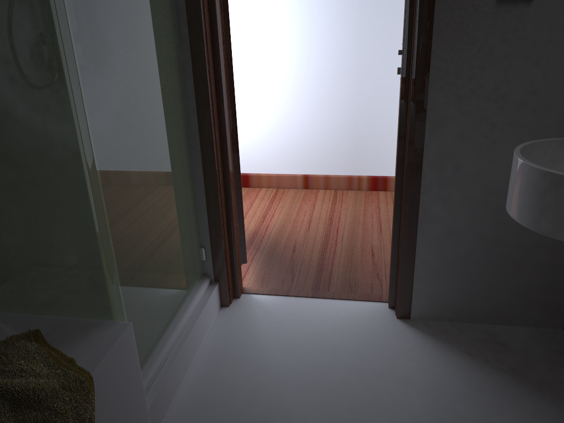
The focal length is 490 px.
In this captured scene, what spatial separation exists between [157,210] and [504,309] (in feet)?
4.73

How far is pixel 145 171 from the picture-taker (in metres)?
1.57

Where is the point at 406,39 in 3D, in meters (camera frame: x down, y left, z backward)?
(-0.61, -0.45, -1.75)

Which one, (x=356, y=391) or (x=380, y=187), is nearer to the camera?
(x=356, y=391)

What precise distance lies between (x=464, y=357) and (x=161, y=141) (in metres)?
1.38

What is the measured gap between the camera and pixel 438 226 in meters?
1.92

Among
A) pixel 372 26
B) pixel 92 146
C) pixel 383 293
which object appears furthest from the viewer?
pixel 372 26

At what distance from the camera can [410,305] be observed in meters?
2.08

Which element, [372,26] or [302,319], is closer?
[302,319]

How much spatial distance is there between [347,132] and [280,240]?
105 centimetres

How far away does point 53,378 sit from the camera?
1.14m

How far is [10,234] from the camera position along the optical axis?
4.45 ft

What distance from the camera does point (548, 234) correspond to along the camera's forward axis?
123 centimetres

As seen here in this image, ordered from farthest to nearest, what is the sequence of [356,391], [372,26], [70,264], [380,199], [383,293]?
1. [380,199]
2. [372,26]
3. [383,293]
4. [356,391]
5. [70,264]

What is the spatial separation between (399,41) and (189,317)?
7.34 feet

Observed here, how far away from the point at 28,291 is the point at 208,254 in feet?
2.75

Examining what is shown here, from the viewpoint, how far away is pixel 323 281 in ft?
7.91

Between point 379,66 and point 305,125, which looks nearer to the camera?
point 379,66

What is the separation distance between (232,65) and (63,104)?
0.94 metres

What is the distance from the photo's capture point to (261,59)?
3.34m

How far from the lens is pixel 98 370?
48.0 inches

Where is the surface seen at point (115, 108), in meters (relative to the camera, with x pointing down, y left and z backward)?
(-0.29, 0.47, -1.38)

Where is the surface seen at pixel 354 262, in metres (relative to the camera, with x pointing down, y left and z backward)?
(0.27, -0.38, -2.57)
